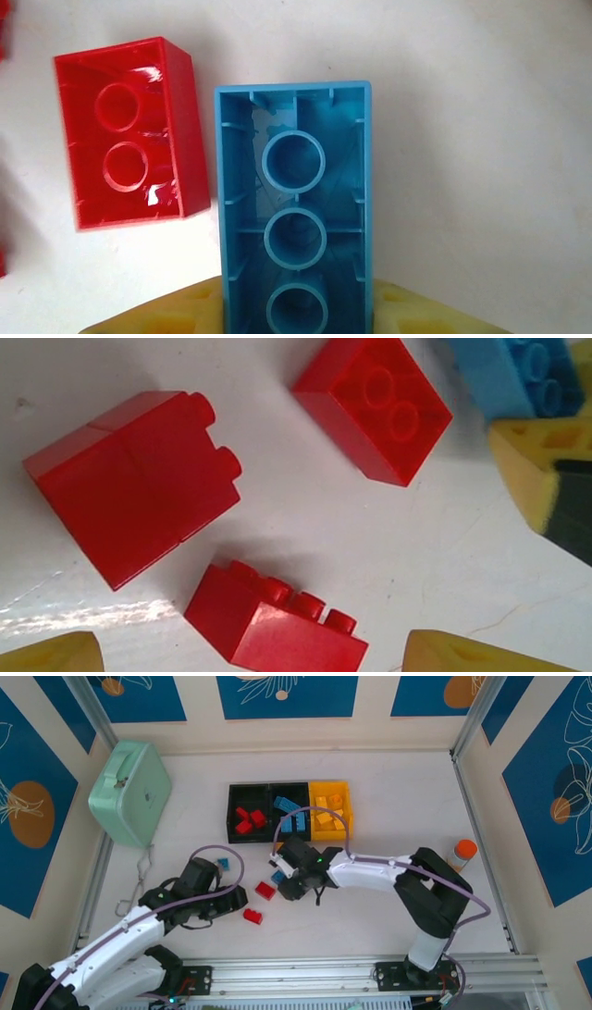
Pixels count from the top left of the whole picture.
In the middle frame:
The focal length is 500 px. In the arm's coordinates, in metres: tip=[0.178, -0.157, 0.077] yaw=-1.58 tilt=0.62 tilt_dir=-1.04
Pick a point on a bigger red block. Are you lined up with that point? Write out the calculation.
Bigger red block: at (133, 484)
Spot straight below the gripper: (140, 564)
Error right in the picture ≈ -0.011 m
Error up in the picture ≈ 0.030 m
Picture right, in the arm's axes = (cos(yaw), sin(yaw)) = (cos(-1.58), sin(-1.58)) = (-0.009, -1.000)
Picture up, in the arm's axes = (-sin(yaw), cos(yaw)) = (1.000, -0.009)
Move = error right × picture right + error up × picture up = -0.011 × (-0.009, -1.000) + 0.030 × (1.000, -0.009) = (0.030, 0.011) m
Goal = tip + move = (0.178, -0.157) + (0.030, 0.011) = (0.208, -0.146) m
Length of the move = √(0.030² + 0.011²) = 0.032 m
Lined up (within 0.02 m)? 0.032 ≥ 0.02, so no
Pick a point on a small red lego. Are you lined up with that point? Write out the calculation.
Small red lego: at (275, 627)
Spot straight below the gripper: (140, 564)
Error right in the picture ≈ 0.026 m
Error up in the picture ≈ -0.014 m
Picture right, in the arm's axes = (cos(yaw), sin(yaw)) = (cos(-1.58), sin(-1.58)) = (-0.009, -1.000)
Picture up, in the arm's axes = (-sin(yaw), cos(yaw)) = (1.000, -0.009)
Move = error right × picture right + error up × picture up = 0.026 × (-0.009, -1.000) + (-0.014) × (1.000, -0.009) = (-0.014, -0.026) m
Goal = tip + move = (0.178, -0.157) + (-0.014, -0.026) = (0.164, -0.183) m
Length of the move = √((-0.014)² + (-0.026)²) = 0.030 m
Lined up (within 0.02 m)? 0.030 ≥ 0.02, so no
